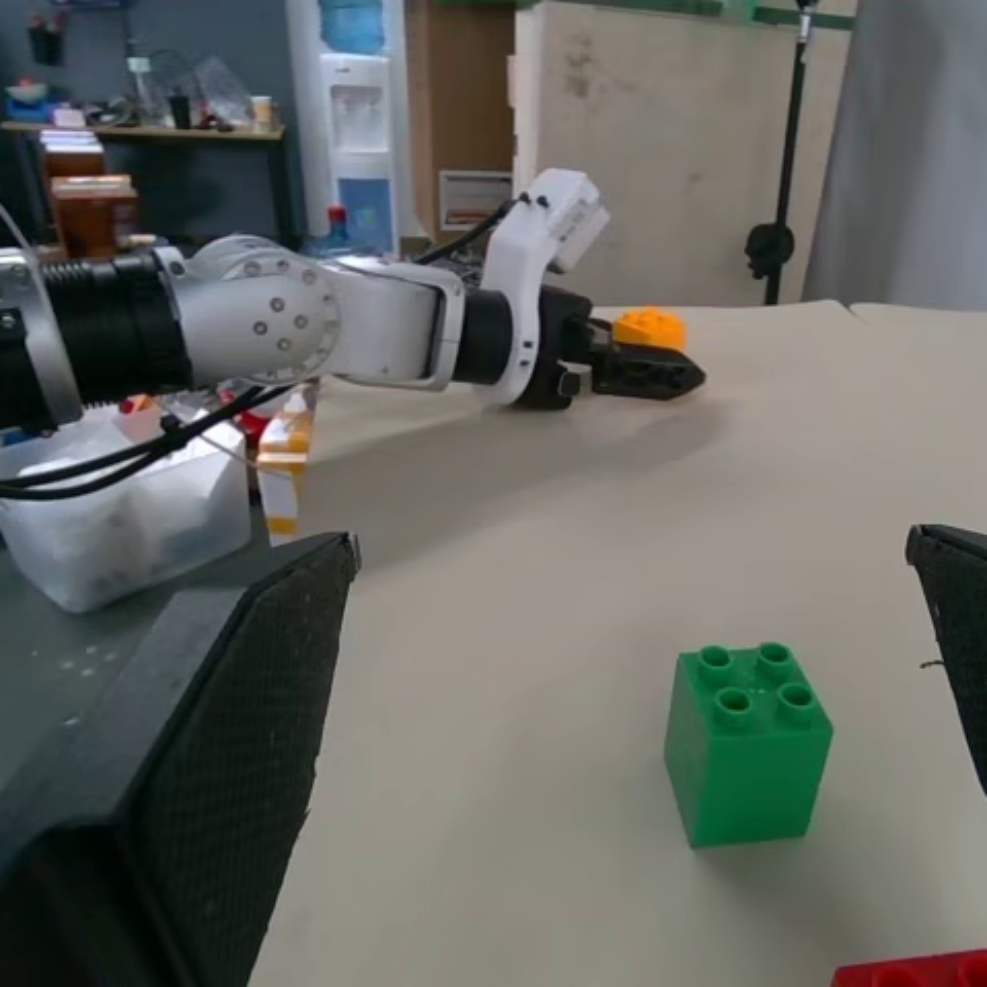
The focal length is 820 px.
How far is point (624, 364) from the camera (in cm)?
44.0
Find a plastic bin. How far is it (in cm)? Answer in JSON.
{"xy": [97, 525], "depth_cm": 119.5}
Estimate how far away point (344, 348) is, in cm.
35.6
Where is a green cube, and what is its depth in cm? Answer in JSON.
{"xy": [745, 741], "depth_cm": 18.9}
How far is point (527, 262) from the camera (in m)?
0.392
